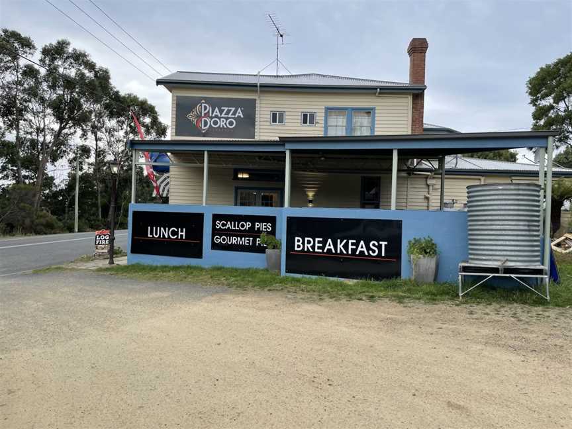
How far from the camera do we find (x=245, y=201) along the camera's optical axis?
15648 mm

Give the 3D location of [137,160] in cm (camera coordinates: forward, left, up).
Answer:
(1242, 454, 165)

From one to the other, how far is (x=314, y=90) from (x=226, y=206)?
6465mm

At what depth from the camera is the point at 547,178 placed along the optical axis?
786cm

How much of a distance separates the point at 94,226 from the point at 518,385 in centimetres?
4288

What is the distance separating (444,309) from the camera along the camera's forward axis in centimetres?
673

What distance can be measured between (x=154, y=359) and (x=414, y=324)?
141 inches

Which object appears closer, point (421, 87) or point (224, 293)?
point (224, 293)

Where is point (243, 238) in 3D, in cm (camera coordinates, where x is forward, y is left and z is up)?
(1120, 118, -67)

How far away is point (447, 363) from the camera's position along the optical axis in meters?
4.31

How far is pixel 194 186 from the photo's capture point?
15.5 metres

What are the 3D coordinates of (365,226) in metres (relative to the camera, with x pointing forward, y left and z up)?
(9.37, -1.84, -0.27)

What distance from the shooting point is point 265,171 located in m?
15.3

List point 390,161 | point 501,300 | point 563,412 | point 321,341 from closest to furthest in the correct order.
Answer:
point 563,412
point 321,341
point 501,300
point 390,161

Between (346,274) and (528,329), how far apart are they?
14.3ft

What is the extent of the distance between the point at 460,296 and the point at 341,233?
306cm

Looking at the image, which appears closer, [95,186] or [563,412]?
[563,412]

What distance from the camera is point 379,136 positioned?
31.0 ft

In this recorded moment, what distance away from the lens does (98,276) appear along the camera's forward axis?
10.4m

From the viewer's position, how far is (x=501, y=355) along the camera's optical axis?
14.9ft

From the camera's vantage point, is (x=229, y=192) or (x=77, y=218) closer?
(x=229, y=192)

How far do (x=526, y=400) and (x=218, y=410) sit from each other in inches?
103

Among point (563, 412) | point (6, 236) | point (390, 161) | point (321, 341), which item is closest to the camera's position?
point (563, 412)
